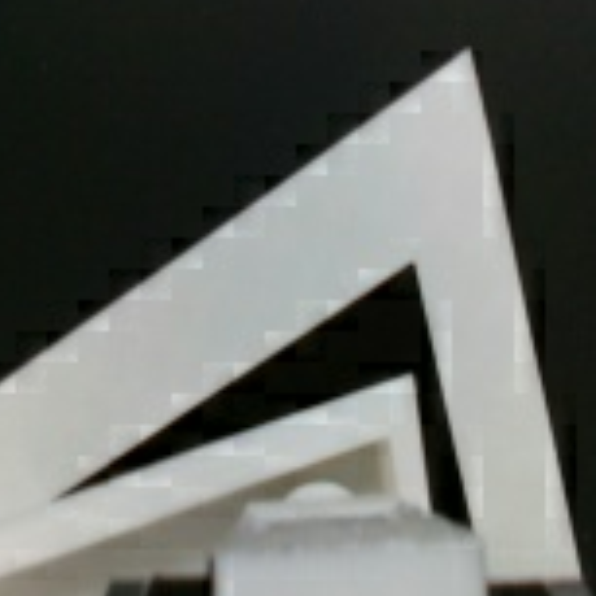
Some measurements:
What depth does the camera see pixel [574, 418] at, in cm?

About 16.3cm from the camera.

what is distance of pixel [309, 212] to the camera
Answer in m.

0.139m, roughly.

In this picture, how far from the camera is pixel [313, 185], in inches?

That's 5.4in.

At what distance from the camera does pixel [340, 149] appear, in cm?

Depth: 13.7cm.

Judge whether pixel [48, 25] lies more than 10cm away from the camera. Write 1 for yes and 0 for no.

1

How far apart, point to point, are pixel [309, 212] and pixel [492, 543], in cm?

Roughly 5.9cm in a straight line.

